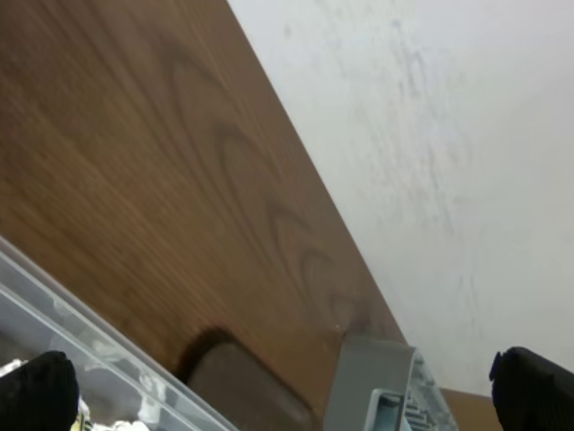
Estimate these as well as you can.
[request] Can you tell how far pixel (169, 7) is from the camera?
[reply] 34.9 cm
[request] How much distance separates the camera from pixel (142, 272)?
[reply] 33.2 cm
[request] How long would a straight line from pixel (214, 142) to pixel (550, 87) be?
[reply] 29.3 cm
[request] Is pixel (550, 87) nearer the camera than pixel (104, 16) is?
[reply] No
